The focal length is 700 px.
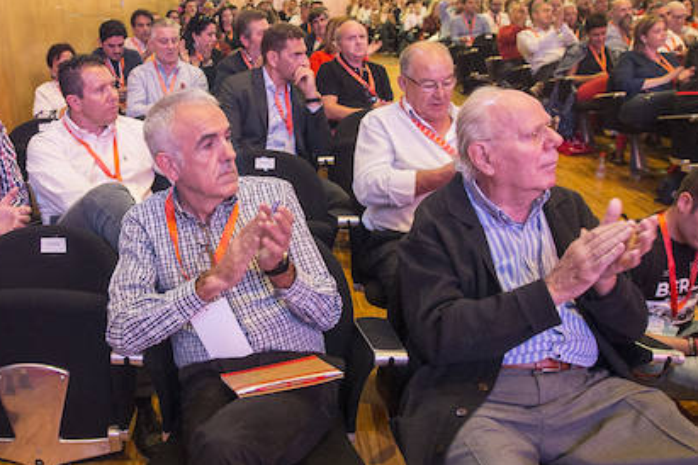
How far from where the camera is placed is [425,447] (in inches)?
68.2

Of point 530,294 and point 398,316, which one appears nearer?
point 530,294

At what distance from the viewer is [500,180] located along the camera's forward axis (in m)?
1.90

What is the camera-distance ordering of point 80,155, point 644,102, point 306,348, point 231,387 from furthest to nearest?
1. point 644,102
2. point 80,155
3. point 306,348
4. point 231,387

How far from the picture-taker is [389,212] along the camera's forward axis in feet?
9.70

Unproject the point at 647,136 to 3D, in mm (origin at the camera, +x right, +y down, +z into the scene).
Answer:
(2930, -978, 7737)

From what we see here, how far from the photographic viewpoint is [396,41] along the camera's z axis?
56.3 ft

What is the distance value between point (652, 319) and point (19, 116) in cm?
412

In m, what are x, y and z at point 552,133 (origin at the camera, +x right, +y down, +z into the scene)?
(0.50, -0.25, 1.89)

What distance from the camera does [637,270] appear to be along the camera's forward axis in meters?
2.54

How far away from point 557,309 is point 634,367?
39cm

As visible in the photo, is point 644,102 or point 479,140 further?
point 644,102

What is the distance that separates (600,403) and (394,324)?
23.1 inches

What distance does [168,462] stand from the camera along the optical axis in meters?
1.65

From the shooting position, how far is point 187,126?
180 centimetres

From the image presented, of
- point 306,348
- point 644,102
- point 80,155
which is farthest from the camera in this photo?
point 644,102

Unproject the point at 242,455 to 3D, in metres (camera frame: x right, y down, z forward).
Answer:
(-0.24, 0.48, 1.49)

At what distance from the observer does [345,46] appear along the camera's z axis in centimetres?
474

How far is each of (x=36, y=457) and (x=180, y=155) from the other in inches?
38.4

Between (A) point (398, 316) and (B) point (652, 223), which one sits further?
(A) point (398, 316)

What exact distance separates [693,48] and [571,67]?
1151 mm

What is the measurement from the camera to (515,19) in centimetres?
929

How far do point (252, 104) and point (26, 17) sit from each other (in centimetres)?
221
